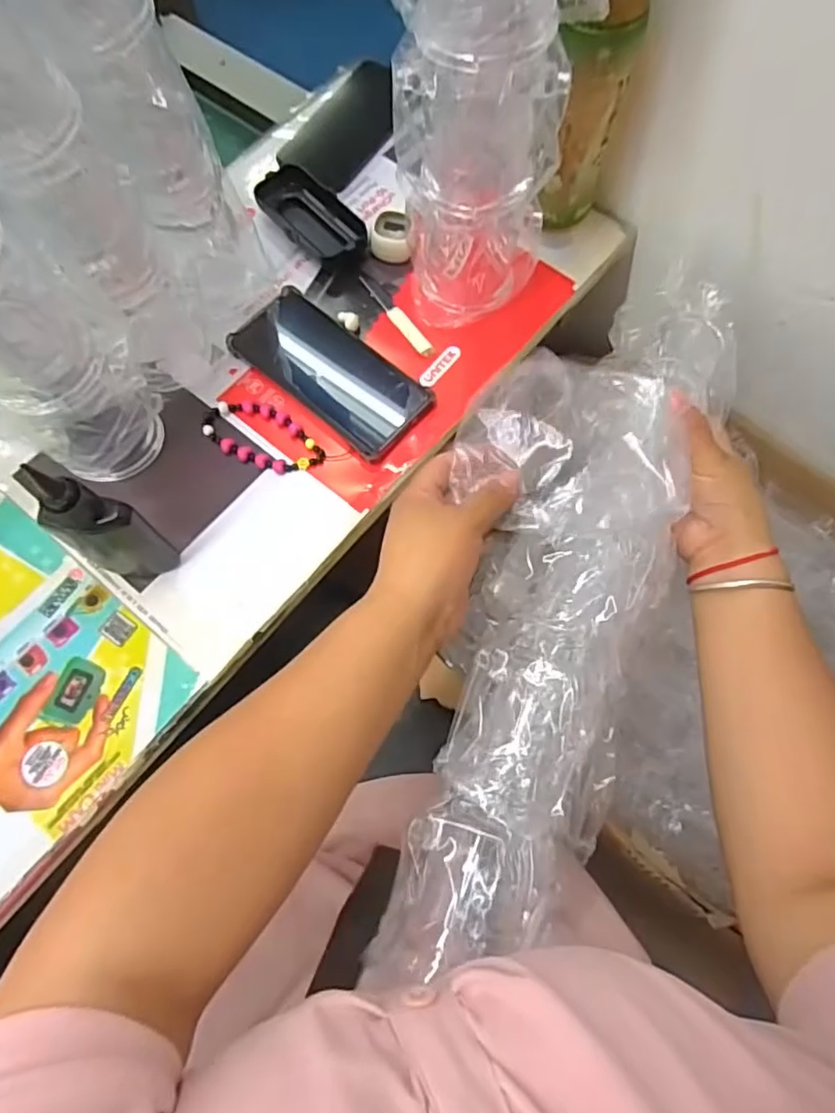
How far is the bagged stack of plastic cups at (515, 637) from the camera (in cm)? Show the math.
Opposite edges: (547, 353), (435, 981)
Actual span parallel to the image plane ≈ 38.7 cm
Apparent span = √((547 − 435)² + (981 − 353)²) = 638 px
Focal length ≈ 620 px
Depth = focal length × actual span / apparent span = 620 × 38.7 / 638 = 37.6 cm
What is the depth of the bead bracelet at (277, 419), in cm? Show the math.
Opposite edges: (205, 415), (325, 460)
Actual span parallel to the image plane ≈ 10.0 cm
Apparent span = √((325 − 205)² + (460 − 415)²) = 128 px
Depth = focal length × actual span / apparent span = 620 × 10.0 / 128 = 48.4 cm
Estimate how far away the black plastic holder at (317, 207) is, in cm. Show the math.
Opposite edges: (266, 174), (351, 255)
Actual span parallel to the image plane ≈ 10.3 cm
Apparent span = √((351 − 266)² + (255 − 174)²) = 117 px
Depth = focal length × actual span / apparent span = 620 × 10.3 / 117 = 54.6 cm
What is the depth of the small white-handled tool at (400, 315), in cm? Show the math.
Opposite edges: (359, 274), (431, 354)
Actual span parallel to the image plane ≈ 9.1 cm
Apparent span = √((431 − 359)² + (354 − 274)²) = 108 px
Depth = focal length × actual span / apparent span = 620 × 9.1 / 108 = 52.2 cm
